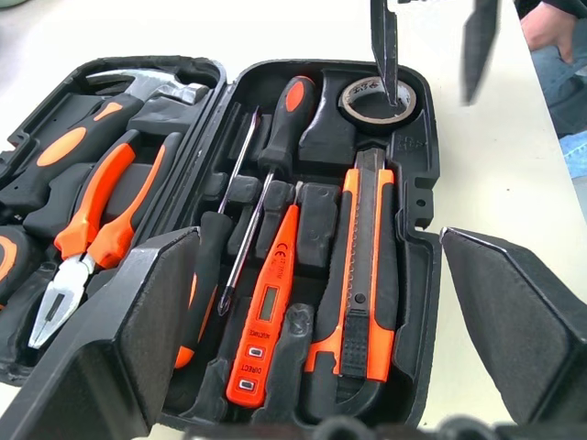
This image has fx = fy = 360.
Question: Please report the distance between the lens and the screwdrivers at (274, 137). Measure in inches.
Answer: 9.2 in

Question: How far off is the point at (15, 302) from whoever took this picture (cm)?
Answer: 19.3 cm

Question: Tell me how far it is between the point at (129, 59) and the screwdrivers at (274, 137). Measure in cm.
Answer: 16.4 cm

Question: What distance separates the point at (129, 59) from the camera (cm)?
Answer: 30.2 cm

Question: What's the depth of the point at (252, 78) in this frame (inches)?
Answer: 11.0 in

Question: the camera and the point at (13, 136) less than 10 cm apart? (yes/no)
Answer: No

